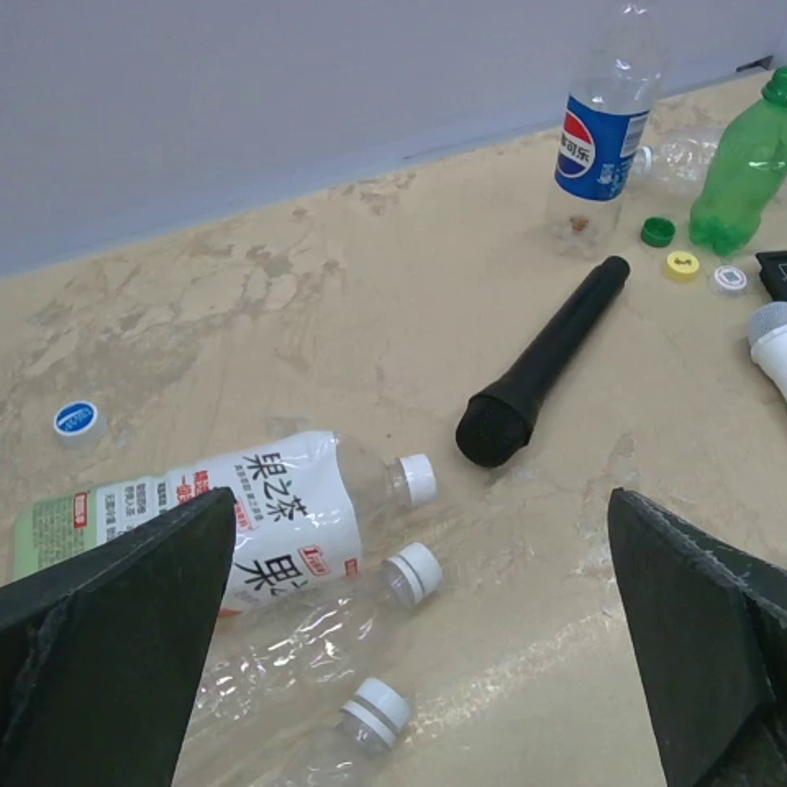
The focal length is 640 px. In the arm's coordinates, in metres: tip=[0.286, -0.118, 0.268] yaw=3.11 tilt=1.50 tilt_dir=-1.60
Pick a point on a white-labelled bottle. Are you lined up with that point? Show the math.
White-labelled bottle: at (272, 522)
Where the gripper would land if lowered straight down: (425, 727)
Offset right in the picture ≈ -0.082 m
Offset up in the picture ≈ 0.083 m
Picture right, in the arm's axes = (cos(yaw), sin(yaw)) = (cos(3.11), sin(3.11)) = (-1.000, 0.032)
Picture up, in the arm's axes = (-sin(yaw), cos(yaw)) = (-0.032, -1.000)
Move = offset right × picture right + offset up × picture up = -0.082 × (-1.000, 0.032) + 0.083 × (-0.032, -1.000) = (0.079, -0.086) m
Target = tip + move = (0.286, -0.118) + (0.079, -0.086) = (0.365, -0.204) m
Distance to move = √(0.079² + (-0.086)²) = 0.117 m
Lined up (within 0.02 m)? 0.117 ≥ 0.02, so no
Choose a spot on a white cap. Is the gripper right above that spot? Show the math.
White cap: at (417, 481)
Where the gripper would land if lowered straight down: (425, 727)
Offset right in the picture ≈ -0.007 m
Offset up in the picture ≈ 0.125 m
Picture right, in the arm's axes = (cos(yaw), sin(yaw)) = (cos(3.11), sin(3.11)) = (-1.000, 0.032)
Picture up, in the arm's axes = (-sin(yaw), cos(yaw)) = (-0.032, -1.000)
Move = offset right × picture right + offset up × picture up = -0.007 × (-1.000, 0.032) + 0.125 × (-0.032, -1.000) = (0.003, -0.125) m
Target = tip + move = (0.286, -0.118) + (0.003, -0.125) = (0.289, -0.243) m
Distance to move = √(0.003² + (-0.125)²) = 0.125 m
Lined up (within 0.02 m)? 0.125 ≥ 0.02, so no
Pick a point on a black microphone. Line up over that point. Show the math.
Black microphone: at (541, 361)
Where the gripper would land if lowered straight down: (425, 727)
Offset right in the picture ≈ 0.079 m
Offset up in the picture ≈ 0.232 m
Picture right, in the arm's axes = (cos(yaw), sin(yaw)) = (cos(3.11), sin(3.11)) = (-1.000, 0.032)
Picture up, in the arm's axes = (-sin(yaw), cos(yaw)) = (-0.032, -1.000)
Move = offset right × picture right + offset up × picture up = 0.079 × (-1.000, 0.032) + 0.232 × (-0.032, -1.000) = (-0.086, -0.229) m
Target = tip + move = (0.286, -0.118) + (-0.086, -0.229) = (0.200, -0.347) m
Distance to move = √((-0.086)² + (-0.229)²) = 0.245 m
Lined up already (within 0.02 m)? 0.245 ≥ 0.02, so no
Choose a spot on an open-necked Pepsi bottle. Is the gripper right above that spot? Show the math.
Open-necked Pepsi bottle: at (599, 140)
Where the gripper would land if lowered straight down: (425, 727)
Offset right in the picture ≈ 0.123 m
Offset up in the picture ≈ 0.377 m
Picture right, in the arm's axes = (cos(yaw), sin(yaw)) = (cos(3.11), sin(3.11)) = (-1.000, 0.032)
Picture up, in the arm's axes = (-sin(yaw), cos(yaw)) = (-0.032, -1.000)
Move = offset right × picture right + offset up × picture up = 0.123 × (-1.000, 0.032) + 0.377 × (-0.032, -1.000) = (-0.135, -0.373) m
Target = tip + move = (0.286, -0.118) + (-0.135, -0.373) = (0.151, -0.491) m
Distance to move = √((-0.135)² + (-0.373)²) = 0.397 m
Lined up (within 0.02 m)? 0.397 ≥ 0.02, so no
